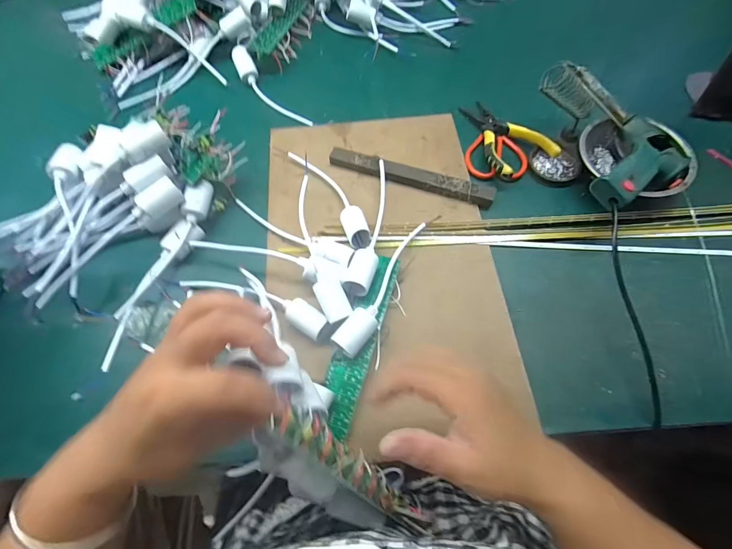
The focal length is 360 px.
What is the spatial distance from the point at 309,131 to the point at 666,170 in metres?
0.439

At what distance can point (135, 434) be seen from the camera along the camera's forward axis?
0.185 meters

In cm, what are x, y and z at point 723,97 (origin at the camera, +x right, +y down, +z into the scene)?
(46.1, -22.8, 46.3)

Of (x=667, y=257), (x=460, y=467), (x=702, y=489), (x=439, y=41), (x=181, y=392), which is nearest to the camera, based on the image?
(x=181, y=392)

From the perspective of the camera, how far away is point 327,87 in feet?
1.801

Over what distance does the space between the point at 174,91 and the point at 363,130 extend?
0.302m

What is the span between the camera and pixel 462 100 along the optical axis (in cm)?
53.7

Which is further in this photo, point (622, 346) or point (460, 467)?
point (622, 346)

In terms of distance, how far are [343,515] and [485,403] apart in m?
0.141

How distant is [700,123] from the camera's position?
19.33 inches

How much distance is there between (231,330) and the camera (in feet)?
0.638

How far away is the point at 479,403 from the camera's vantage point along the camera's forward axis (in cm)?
21.2

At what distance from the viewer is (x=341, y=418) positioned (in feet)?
1.090

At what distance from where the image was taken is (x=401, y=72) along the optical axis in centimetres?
56.1

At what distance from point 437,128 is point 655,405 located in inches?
15.86

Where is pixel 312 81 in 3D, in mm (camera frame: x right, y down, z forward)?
(-82, -296, 552)

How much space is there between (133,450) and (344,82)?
0.540 metres

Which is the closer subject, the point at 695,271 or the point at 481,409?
the point at 481,409

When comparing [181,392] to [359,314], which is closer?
[181,392]

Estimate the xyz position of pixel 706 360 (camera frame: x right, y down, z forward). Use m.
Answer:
(0.326, 0.083, 0.343)

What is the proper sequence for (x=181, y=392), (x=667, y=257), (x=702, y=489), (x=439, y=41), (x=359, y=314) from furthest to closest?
1. (x=702, y=489)
2. (x=439, y=41)
3. (x=667, y=257)
4. (x=359, y=314)
5. (x=181, y=392)

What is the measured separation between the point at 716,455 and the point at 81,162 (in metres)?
1.575

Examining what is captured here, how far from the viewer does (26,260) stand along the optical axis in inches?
16.45
